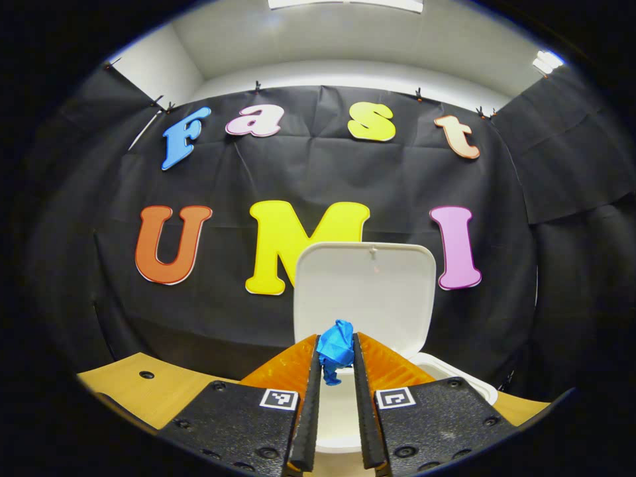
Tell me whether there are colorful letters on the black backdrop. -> Yes, there are several colorful letters on the black backdrop.
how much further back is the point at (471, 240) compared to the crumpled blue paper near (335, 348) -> 40.8 cm
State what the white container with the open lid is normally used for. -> It is normally used for holding or storing things, such as trash.
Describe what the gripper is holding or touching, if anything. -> The gripper is holding a small, crumpled blue object between its fingers.
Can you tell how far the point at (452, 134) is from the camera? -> 59.7 cm
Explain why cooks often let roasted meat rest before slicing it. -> Resting helps the meat keep more of its juices when it is cut.
